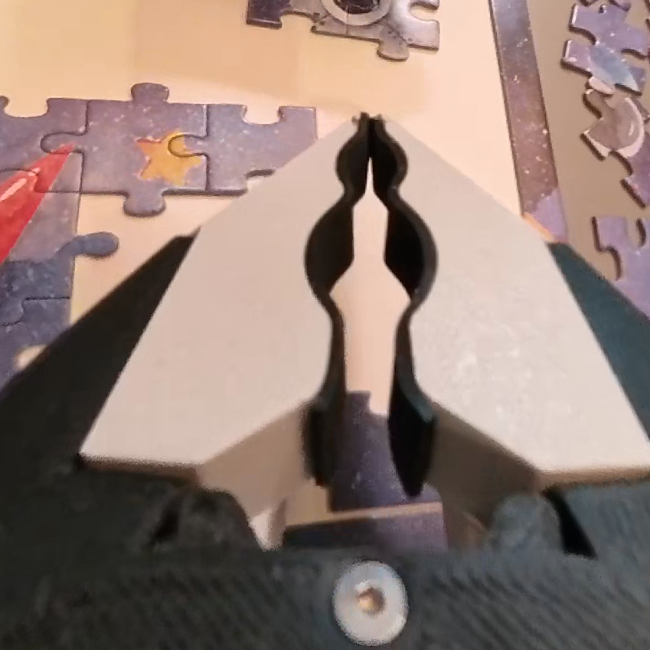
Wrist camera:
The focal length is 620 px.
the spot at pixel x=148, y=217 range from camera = 6.6 inches
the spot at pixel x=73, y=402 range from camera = 3.0 inches
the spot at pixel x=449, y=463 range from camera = 3.0 inches
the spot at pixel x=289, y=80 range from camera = 7.0 inches
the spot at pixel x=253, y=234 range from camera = 3.8 inches
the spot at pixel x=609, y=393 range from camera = 2.9 inches
